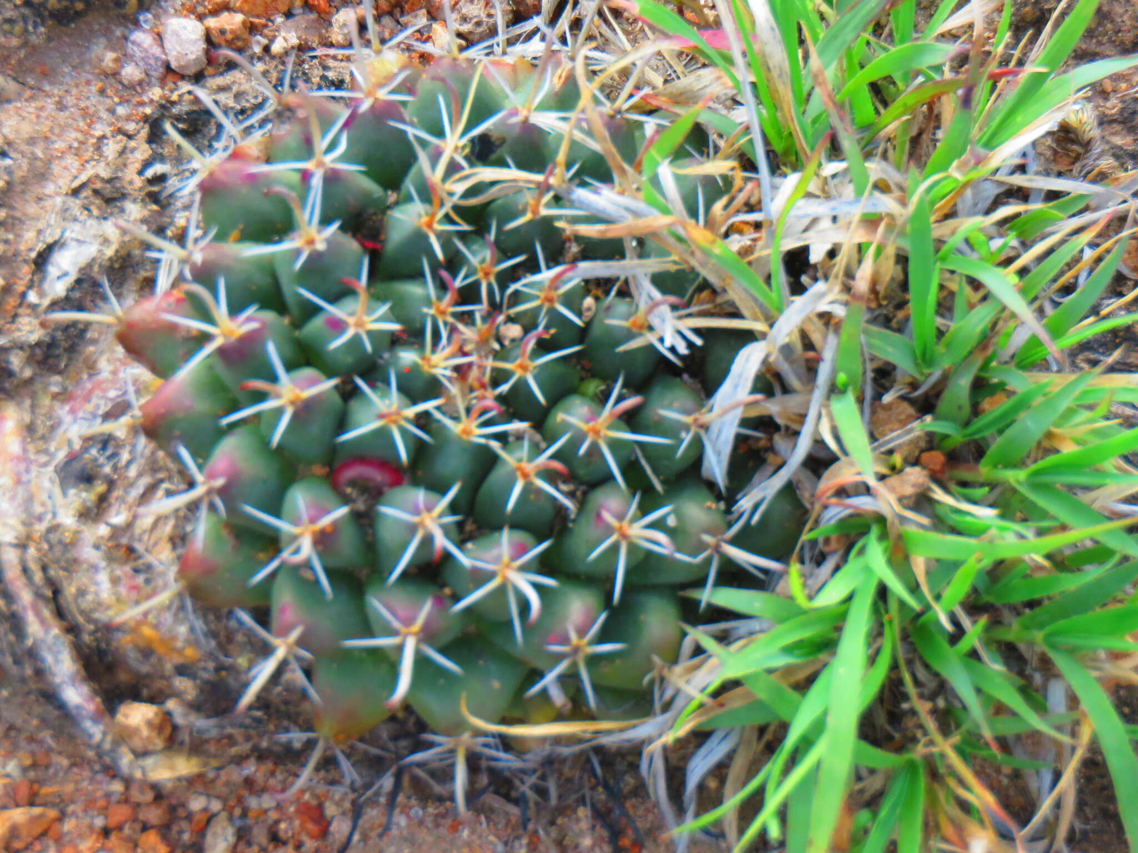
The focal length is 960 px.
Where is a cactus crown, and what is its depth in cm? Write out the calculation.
Pixel: (449, 394)
Edges: (393, 64), (512, 718)
Size in pixels = √((512 − 393)² + (718 − 64)²) = 665 px
Real size ≈ 9.8 cm
Distance = focal length × real size / size in pixels = 960 × 9.8 / 665 = 14.1 cm
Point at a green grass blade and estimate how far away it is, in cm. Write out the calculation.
Pixel: (922, 280)
Edges: (919, 194), (927, 366)
Size in pixels = √((927 − 919)² + (366 − 194)²) = 172 px
Real size ≈ 2.5 cm
Distance = focal length × real size / size in pixels = 960 × 2.5 / 172 = 14.0 cm
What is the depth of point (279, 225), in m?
0.150
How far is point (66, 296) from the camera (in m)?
0.185
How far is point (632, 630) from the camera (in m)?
0.144
